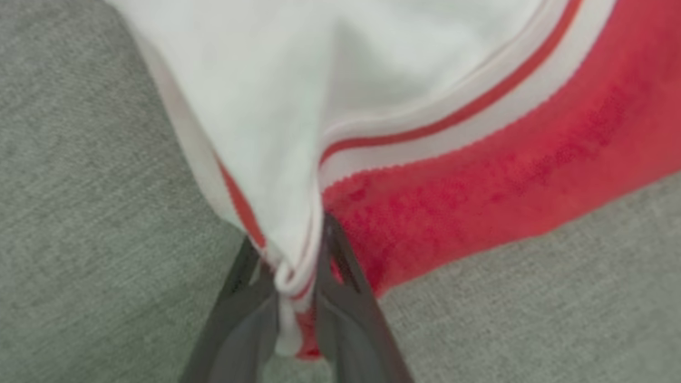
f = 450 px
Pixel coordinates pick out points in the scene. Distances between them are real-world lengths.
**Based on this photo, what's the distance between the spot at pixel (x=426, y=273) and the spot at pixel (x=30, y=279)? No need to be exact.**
approx. 9 cm

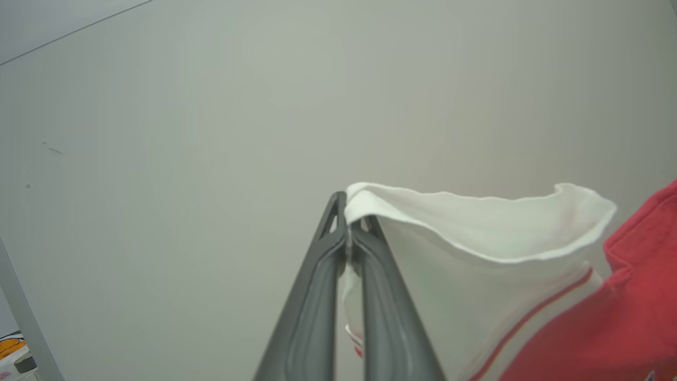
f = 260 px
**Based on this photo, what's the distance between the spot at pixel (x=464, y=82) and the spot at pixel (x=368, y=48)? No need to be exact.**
approx. 15 cm

